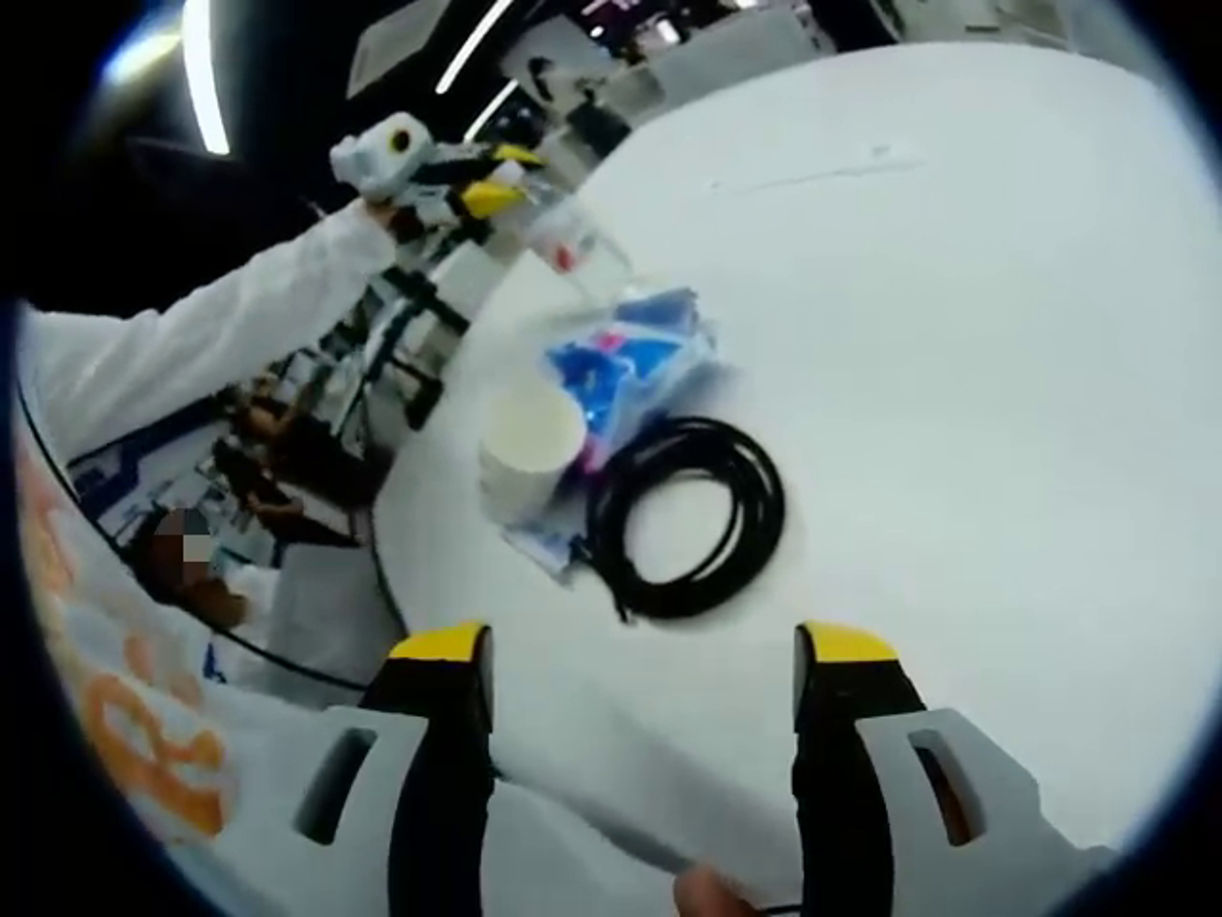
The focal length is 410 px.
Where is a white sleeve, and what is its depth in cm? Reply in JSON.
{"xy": [329, 262], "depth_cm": 30.3}
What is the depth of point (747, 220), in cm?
32.1
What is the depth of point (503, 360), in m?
0.517
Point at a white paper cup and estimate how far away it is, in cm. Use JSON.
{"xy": [531, 440], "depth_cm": 22.0}
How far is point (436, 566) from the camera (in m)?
0.377
